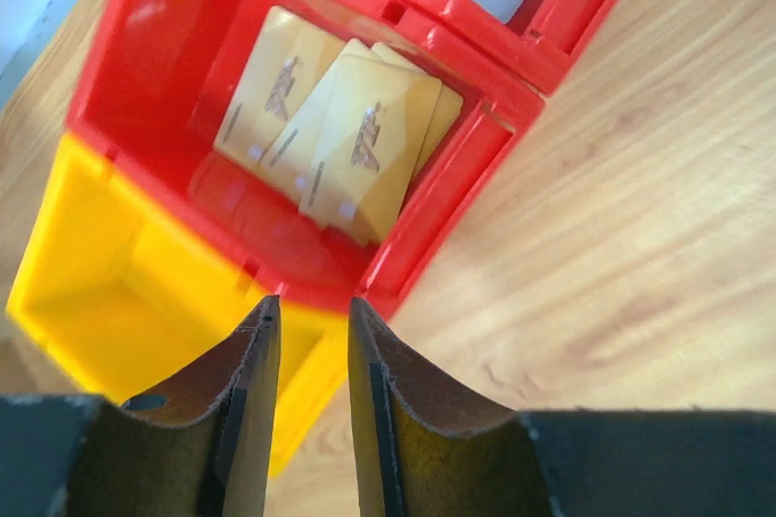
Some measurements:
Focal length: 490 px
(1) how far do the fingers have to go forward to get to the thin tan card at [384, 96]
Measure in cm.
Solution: 13 cm
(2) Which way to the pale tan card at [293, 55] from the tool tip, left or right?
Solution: Left
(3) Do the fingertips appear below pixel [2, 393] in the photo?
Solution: No
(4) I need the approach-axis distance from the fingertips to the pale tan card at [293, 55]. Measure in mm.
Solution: 164 mm
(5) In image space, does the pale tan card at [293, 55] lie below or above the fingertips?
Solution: Above
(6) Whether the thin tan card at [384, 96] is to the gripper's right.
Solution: Yes
